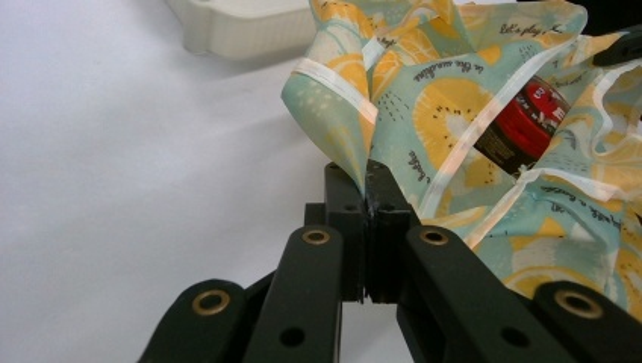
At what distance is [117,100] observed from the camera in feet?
0.59

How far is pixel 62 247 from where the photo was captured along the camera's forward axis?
0.454ft

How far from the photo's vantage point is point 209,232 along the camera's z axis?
165 millimetres

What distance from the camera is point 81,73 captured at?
0.585 feet

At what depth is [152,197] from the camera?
16.2cm

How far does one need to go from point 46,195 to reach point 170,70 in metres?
0.10

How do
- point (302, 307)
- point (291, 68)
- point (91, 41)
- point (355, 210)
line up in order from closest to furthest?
point (302, 307), point (355, 210), point (91, 41), point (291, 68)

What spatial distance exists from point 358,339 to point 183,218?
0.353 ft

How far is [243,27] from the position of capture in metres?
0.20

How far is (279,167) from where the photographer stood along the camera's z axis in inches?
7.78

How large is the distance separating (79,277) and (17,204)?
4.2 centimetres

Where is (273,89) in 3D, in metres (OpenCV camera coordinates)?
(-0.033, -0.063, 0.225)

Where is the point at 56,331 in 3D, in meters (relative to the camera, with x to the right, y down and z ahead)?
(-0.102, 0.058, 0.125)

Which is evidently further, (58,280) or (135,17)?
(135,17)

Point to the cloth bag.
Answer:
(453,114)

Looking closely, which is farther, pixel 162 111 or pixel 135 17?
pixel 135 17

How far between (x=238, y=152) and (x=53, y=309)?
109mm

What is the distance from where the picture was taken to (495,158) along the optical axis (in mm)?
217
